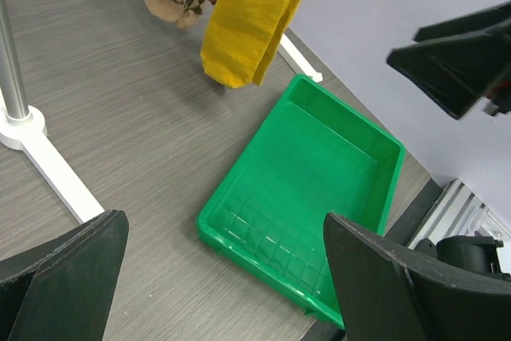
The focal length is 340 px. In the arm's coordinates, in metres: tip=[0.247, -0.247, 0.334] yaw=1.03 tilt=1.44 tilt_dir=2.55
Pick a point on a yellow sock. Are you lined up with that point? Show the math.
Yellow sock: at (258, 3)
Going straight down, the gripper lands at: (144, 325)
Offset right in the image ≈ 0.060 m
Offset up in the image ≈ 0.298 m
Image right, in the arm's axes = (cos(yaw), sin(yaw)) = (cos(1.03), sin(1.03)) = (0.515, 0.857)
Image up, in the arm's axes = (-sin(yaw), cos(yaw)) = (-0.857, 0.515)
Move = offset right * image right + offset up * image up = 0.060 * (0.515, 0.857) + 0.298 * (-0.857, 0.515) = (-0.224, 0.205) m
Target = tip + move = (0.247, -0.247) + (-0.224, 0.205) = (0.023, -0.042) m
Length of the move = sqrt((-0.224)^2 + 0.205^2) = 0.304 m
Lined up (within 0.02 m)? 0.304 >= 0.02, so no
